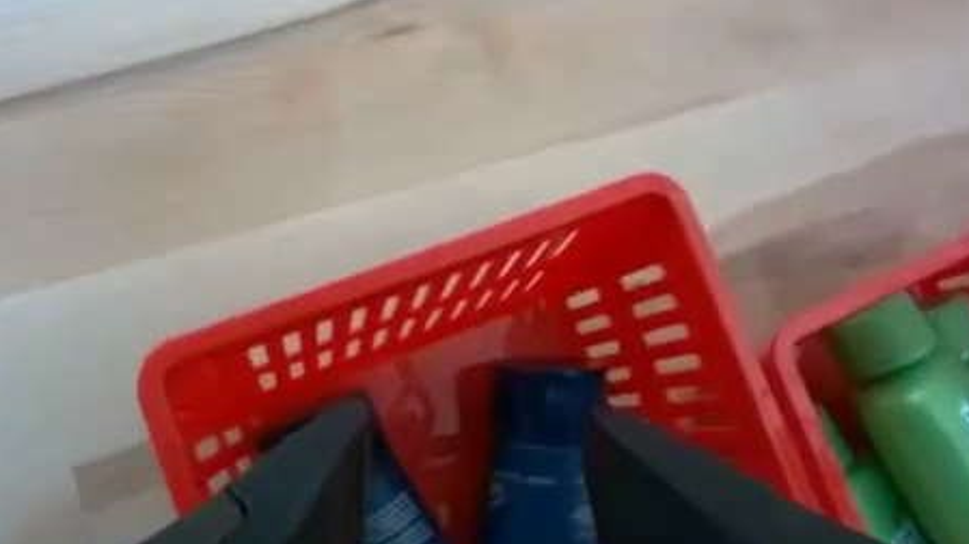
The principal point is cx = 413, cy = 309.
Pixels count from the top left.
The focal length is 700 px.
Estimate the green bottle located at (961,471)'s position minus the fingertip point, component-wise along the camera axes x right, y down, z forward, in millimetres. (120, 19, 55)
